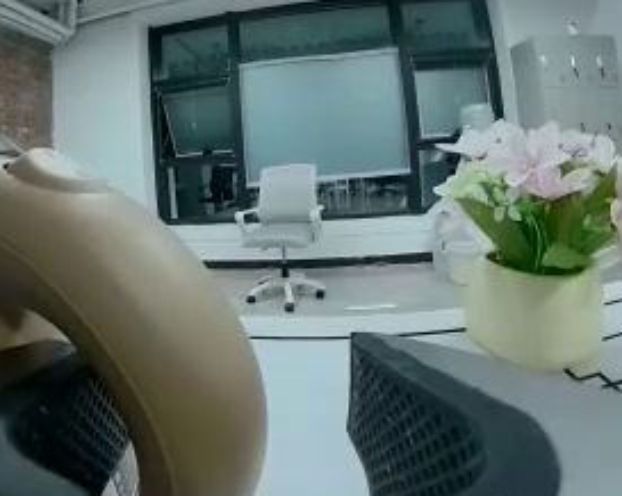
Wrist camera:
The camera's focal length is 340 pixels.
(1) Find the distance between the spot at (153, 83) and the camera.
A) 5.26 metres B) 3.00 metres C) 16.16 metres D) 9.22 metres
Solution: B) 3.00 metres
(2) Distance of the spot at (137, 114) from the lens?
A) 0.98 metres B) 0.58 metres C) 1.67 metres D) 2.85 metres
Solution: D) 2.85 metres
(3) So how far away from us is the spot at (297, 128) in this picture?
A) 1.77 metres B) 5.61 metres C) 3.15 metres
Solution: C) 3.15 metres
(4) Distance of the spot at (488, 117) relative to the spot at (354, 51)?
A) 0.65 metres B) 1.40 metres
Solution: B) 1.40 metres
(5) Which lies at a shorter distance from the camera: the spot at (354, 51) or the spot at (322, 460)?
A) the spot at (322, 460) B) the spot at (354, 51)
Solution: A) the spot at (322, 460)
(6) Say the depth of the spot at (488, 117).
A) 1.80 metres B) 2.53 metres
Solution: B) 2.53 metres
